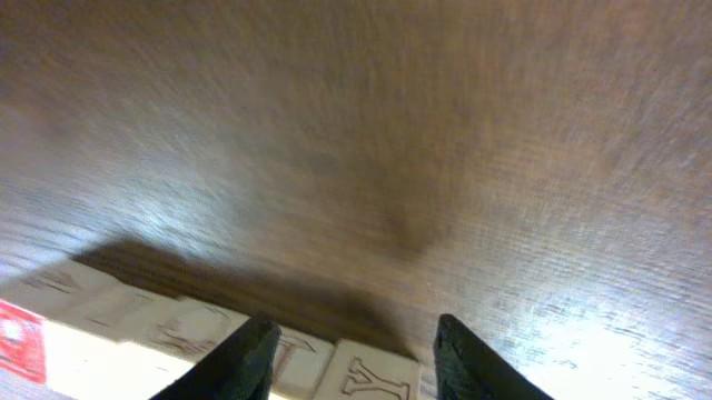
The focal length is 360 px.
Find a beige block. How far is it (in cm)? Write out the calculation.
Position in the image: (369, 373)
Edge pixels: (327, 370), (419, 370)
Size in pixels = 419 - 327 = 92 px
Physical size: about 3.2 cm
Distance from the camera = focal length * physical size / size in pixels = 360 * 3.2 / 92 = 12.5 cm
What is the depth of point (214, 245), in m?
0.134
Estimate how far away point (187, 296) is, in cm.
14.3
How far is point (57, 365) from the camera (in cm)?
12.4
